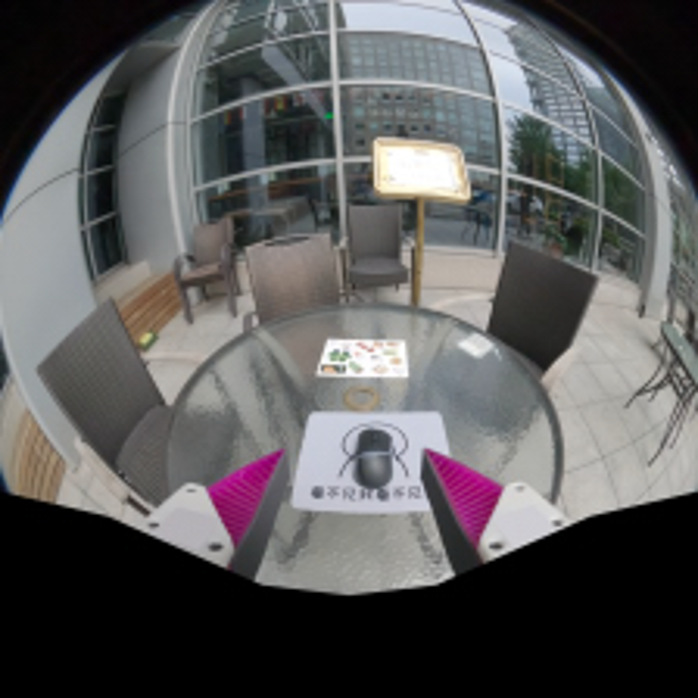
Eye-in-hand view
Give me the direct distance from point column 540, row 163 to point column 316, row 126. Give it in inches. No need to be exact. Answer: 106 inches
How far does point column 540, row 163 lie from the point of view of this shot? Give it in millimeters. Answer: Maybe 2012 millimeters.
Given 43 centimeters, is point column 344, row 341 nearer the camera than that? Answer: No
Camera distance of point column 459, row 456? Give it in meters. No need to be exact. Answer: About 0.43 meters.
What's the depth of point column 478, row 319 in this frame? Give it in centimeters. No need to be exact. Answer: Point column 478, row 319 sits about 232 centimeters away.
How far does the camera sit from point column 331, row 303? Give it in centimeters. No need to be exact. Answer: Close to 154 centimeters.
